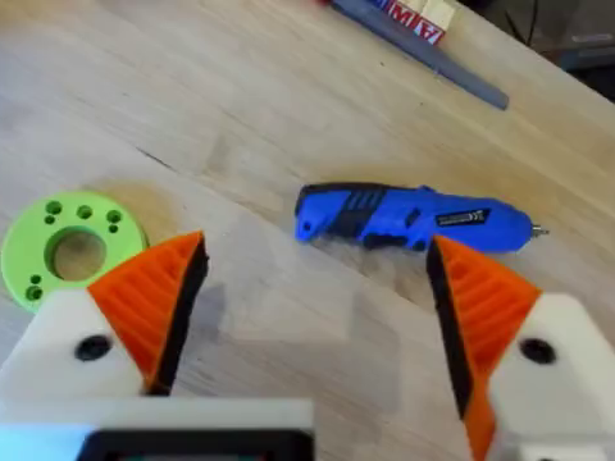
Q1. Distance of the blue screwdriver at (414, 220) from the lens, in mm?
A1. about 351 mm

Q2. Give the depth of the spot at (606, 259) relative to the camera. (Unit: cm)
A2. about 45.8 cm

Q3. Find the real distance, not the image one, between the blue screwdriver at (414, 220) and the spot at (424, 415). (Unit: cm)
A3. about 15.4 cm

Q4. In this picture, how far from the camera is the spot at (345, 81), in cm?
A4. about 42.8 cm

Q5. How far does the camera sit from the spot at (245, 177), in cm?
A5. about 37.8 cm

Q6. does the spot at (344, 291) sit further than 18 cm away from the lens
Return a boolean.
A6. true

